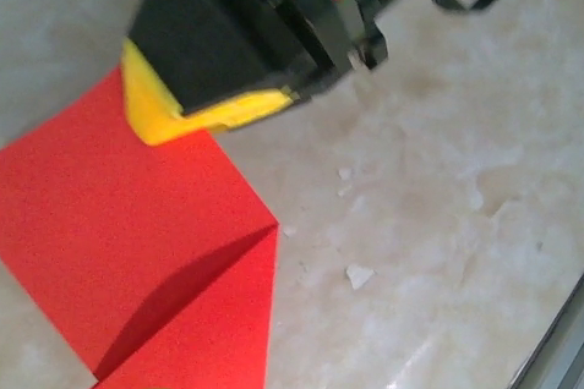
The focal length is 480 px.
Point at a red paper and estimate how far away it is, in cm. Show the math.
Location: (141, 245)
Edges: (86, 363), (274, 233)
Size in pixels = sqrt((274 - 86)^2 + (363 - 233)^2) = 229 px
Real size ≈ 9.5 cm
Distance = focal length * real size / size in pixels = 480 * 9.5 / 229 = 19.9 cm
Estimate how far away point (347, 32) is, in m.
0.15
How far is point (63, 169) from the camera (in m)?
0.19
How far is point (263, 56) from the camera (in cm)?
15.5
